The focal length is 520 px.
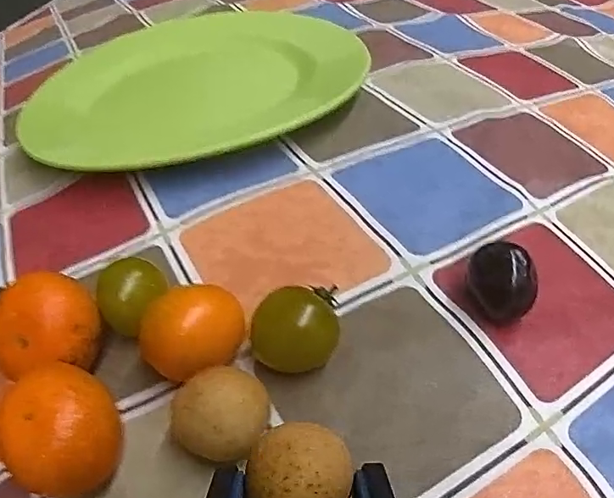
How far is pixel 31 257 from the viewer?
0.22 m

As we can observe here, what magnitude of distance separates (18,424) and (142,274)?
0.07 m

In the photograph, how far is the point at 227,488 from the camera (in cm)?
10.0

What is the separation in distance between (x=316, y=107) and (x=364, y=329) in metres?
0.12

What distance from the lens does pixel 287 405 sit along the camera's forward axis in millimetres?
158

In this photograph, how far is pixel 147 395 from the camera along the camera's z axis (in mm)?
163

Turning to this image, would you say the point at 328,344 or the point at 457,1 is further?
the point at 457,1

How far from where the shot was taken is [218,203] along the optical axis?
233 mm

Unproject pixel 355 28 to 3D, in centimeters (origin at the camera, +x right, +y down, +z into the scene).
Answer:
(3.9, -18.0, 39.7)

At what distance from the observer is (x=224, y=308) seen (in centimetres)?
16.0

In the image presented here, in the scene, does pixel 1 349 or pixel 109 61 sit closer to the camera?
pixel 1 349

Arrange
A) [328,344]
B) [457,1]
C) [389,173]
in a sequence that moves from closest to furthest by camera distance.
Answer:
[328,344]
[389,173]
[457,1]

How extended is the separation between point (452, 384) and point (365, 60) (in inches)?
8.18

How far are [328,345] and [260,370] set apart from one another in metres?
0.03

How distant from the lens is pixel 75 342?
15.2 centimetres

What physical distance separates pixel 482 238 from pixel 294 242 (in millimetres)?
77

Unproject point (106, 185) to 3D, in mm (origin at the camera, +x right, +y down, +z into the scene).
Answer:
(-102, -35, 255)

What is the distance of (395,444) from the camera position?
14.6 centimetres

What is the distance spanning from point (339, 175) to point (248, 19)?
20.5 cm

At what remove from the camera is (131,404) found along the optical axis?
160 mm

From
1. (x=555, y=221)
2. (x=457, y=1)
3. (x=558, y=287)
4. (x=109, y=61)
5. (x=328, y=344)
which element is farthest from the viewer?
(x=457, y=1)

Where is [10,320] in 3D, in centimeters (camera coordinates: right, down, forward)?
(-9.5, 2.0, 14.8)

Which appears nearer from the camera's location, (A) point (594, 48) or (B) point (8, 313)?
(B) point (8, 313)
